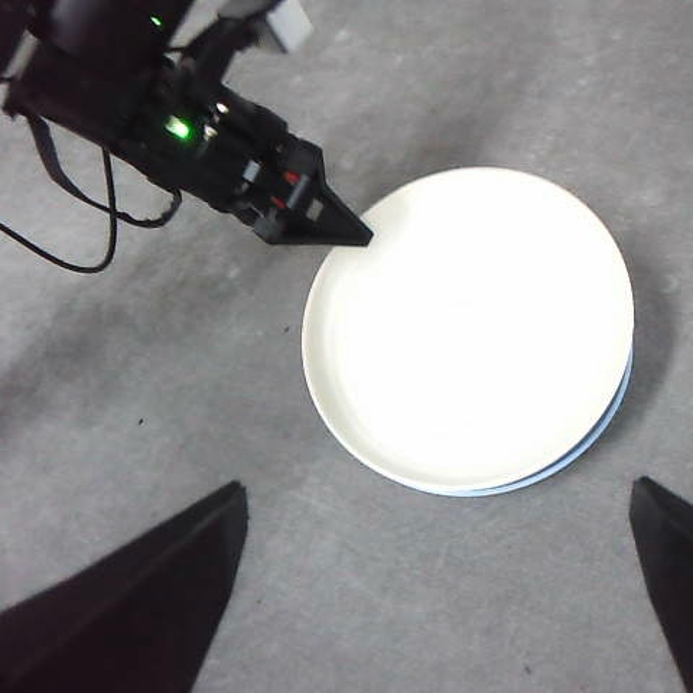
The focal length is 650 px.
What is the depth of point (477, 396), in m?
0.401
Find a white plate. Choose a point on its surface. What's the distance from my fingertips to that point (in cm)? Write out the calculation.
Where the fingertips would meet: pixel (444, 500), depth ≈ 12.3 cm
White plate: pixel (467, 340), depth ≈ 41.5 cm
Ahead = object depth − fingertip depth = 41.5 − 12.3 = 29.2 cm
Right of the fingertips ≈ 1.7 cm
Down from the fingertips ≈ -3.3 cm
Total distance = √(ahead² + right² + down²) = √(29.2² + 1.7² + (-3.3)²) = 29.4 cm
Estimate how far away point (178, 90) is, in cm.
33.3
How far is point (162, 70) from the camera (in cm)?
32.8
